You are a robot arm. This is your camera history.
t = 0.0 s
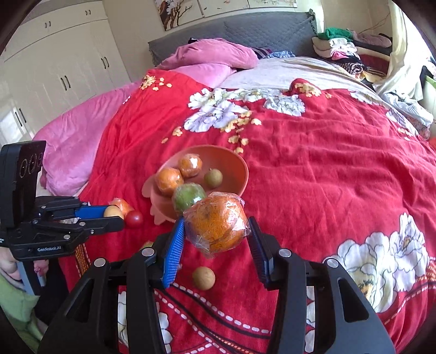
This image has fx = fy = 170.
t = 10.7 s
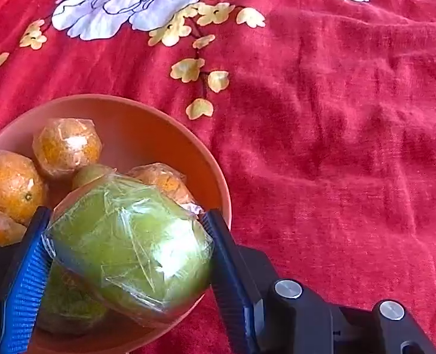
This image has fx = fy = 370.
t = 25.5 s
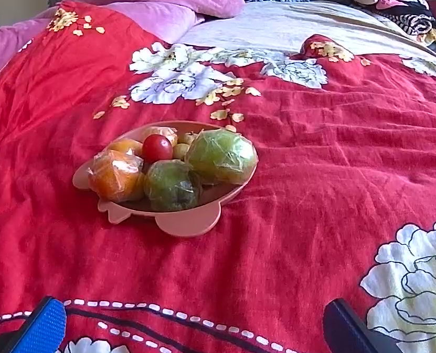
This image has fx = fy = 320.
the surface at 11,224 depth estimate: 24 cm
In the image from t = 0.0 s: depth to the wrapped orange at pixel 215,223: 10 cm
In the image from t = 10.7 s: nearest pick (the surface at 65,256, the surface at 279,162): the surface at 65,256
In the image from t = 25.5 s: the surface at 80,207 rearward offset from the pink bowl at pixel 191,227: 4 cm
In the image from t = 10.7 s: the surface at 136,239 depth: 9 cm
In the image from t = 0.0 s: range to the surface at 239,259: 15 cm
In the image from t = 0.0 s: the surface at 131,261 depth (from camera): 7 cm
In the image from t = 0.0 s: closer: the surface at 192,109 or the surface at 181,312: the surface at 181,312
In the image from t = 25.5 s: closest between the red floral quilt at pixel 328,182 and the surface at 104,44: the red floral quilt at pixel 328,182
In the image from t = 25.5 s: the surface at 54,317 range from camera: 9 cm
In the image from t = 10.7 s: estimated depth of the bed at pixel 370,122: 18 cm
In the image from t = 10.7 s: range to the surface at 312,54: 22 cm
